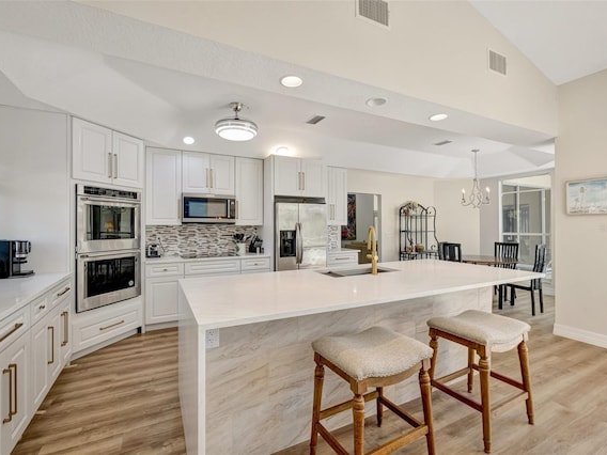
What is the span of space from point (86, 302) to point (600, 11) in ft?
17.8

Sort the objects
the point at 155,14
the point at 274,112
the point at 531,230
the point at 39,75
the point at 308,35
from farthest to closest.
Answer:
the point at 531,230 > the point at 274,112 > the point at 39,75 > the point at 308,35 > the point at 155,14

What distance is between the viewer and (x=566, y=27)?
2.89 meters

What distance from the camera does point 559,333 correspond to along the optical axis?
3.67 meters

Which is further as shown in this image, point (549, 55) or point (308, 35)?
point (549, 55)

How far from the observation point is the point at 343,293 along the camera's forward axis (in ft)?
5.86

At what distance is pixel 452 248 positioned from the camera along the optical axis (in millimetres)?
5156

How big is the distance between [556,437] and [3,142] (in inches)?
183

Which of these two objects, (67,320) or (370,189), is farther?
(370,189)

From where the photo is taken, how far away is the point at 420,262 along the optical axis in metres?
3.14

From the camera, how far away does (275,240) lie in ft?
14.3

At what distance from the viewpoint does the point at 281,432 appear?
1.81 meters

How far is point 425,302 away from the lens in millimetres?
2406

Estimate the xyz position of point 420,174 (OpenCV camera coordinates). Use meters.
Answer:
(2.43, -1.10, 6.35)

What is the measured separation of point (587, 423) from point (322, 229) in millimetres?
3374

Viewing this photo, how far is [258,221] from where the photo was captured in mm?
4644

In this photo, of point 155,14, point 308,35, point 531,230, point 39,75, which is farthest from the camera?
point 531,230

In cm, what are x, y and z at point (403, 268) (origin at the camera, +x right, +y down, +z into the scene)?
(89, 37, 272)

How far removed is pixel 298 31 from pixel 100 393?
9.92ft

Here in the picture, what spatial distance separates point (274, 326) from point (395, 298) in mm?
727

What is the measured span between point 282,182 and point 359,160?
165cm

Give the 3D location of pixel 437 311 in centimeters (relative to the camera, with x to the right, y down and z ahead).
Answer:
(108, 68, 247)
